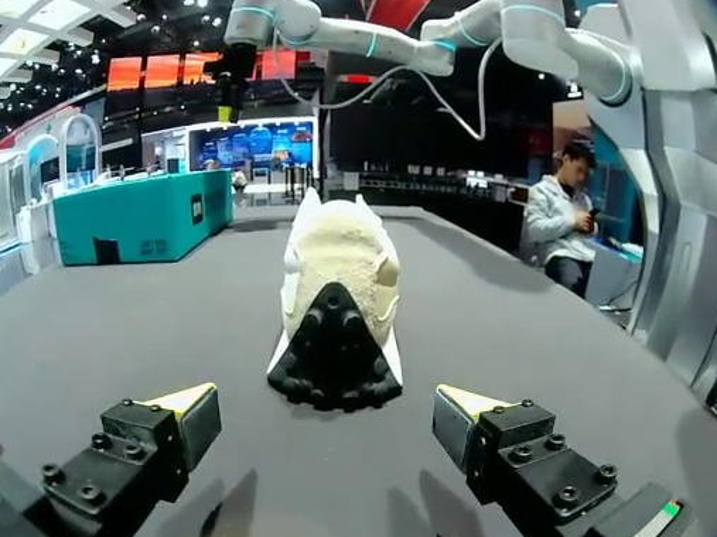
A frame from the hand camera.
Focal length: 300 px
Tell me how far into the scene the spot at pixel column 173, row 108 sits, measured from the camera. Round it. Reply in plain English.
The z-distance from the camera to the spot at pixel column 173, row 108 is 171 inches.
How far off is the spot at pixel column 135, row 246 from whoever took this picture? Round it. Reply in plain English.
The camera is separated from the spot at pixel column 135, row 246 by 16 inches.
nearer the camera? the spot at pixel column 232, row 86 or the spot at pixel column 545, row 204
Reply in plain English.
In the comparison between the spot at pixel column 232, row 86 and the spot at pixel column 545, row 204, the closer to the camera is the spot at pixel column 232, row 86.
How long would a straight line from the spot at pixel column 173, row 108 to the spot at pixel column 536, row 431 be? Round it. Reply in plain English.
Taking depth into account, the spot at pixel column 173, row 108 and the spot at pixel column 536, row 431 are 252 inches apart.
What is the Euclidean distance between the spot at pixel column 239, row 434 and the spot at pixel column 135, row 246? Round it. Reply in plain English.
The real-world distance between the spot at pixel column 239, row 434 and the spot at pixel column 135, row 246 is approximately 16 inches.
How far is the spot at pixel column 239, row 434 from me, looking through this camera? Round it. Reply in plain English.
The distance between the lens and the spot at pixel column 239, row 434 is 6 inches.
